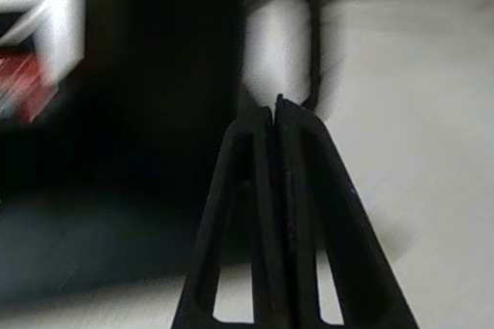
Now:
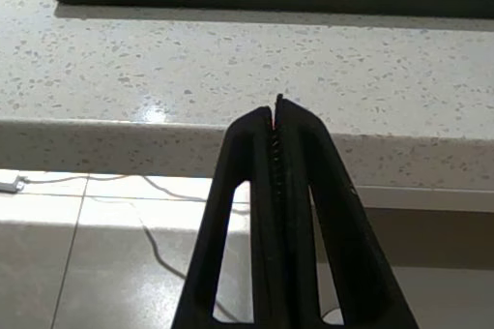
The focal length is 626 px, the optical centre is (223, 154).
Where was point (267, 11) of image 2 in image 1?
[21, 317]
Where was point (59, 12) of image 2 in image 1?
out of view
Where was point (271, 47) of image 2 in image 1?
out of view
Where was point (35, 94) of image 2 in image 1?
out of view
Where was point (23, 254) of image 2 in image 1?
out of view
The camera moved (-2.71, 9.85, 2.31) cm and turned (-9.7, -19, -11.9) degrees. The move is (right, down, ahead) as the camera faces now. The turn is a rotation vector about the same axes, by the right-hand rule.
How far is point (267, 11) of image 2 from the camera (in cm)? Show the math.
Match in image 1: (21, 317)
Lens distortion: small
Corrected for the turn = (21, 317) rotated by (9.7, 19, 11.9) degrees = (220, 181)
Shift in y = 181 - 11 = 170 px
Pixels from centre = 181 - 154 = 27 px
Depth = (focal length × move down - pixels from centre × move ahead) / shift = (626 × 9.85 - 27 × 2.31) / 170 = (6166.1 - 62.37) / 170 = 6103.73 / 170 = 35.9 cm
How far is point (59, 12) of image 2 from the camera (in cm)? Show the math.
Match in image 1: out of view, so can't triangulate
Estimated depth ≈ 36.0 cm
